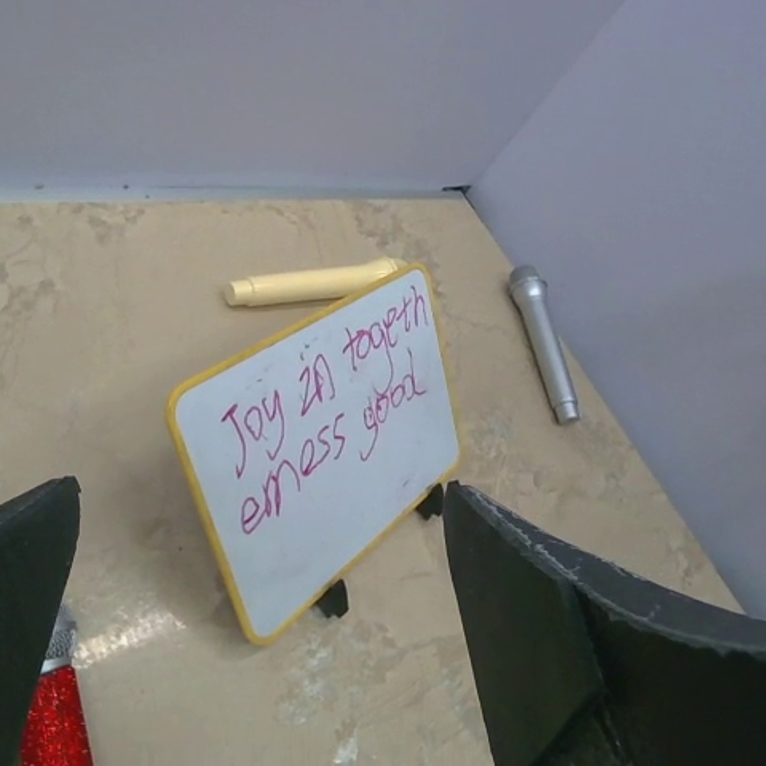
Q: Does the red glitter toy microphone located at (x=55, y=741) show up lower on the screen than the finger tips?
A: Yes.
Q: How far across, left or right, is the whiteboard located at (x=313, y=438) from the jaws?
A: Best guess: 1.0 in to the right.
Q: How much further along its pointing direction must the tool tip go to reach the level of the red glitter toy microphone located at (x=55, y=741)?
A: 0.3 in in the pointing direction.
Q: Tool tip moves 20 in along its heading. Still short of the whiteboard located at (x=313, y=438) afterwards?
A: no
